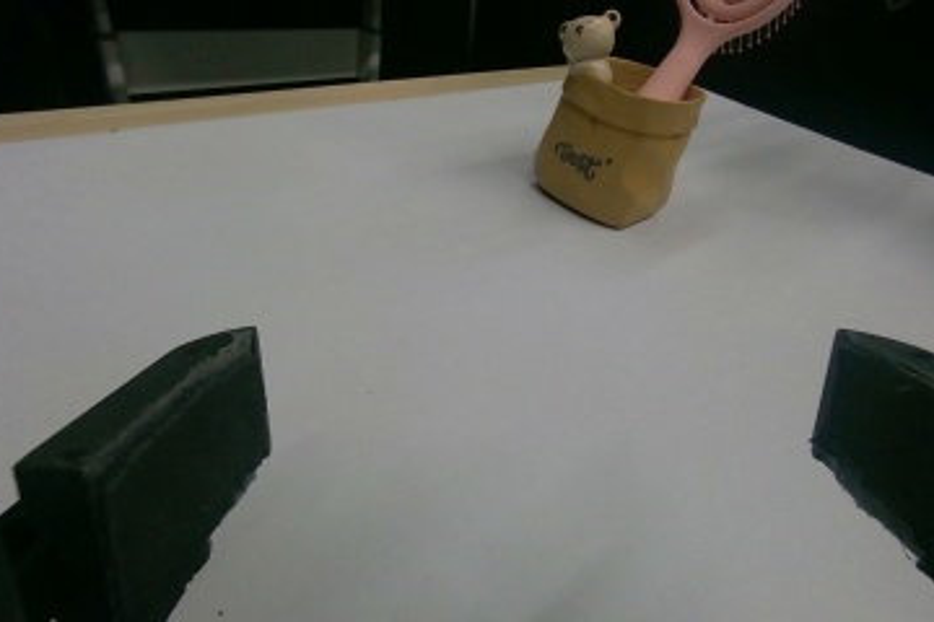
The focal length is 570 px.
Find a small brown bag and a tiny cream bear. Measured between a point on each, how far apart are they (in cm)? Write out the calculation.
Small brown bag: pixel (618, 133), depth ≈ 30.1 cm
Tiny cream bear: pixel (587, 32), depth ≈ 29.7 cm
Gap in the image plane ≈ 5.5 cm
Depth gap = 30.1 - 29.7 = 0.4 cm
Distance = √(gap in the image plane² + depth gap²) = √(5.5² + 0.4²) = 5.5 cm
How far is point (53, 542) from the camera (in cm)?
5.3
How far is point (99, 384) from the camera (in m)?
0.18
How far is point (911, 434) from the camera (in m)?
0.07
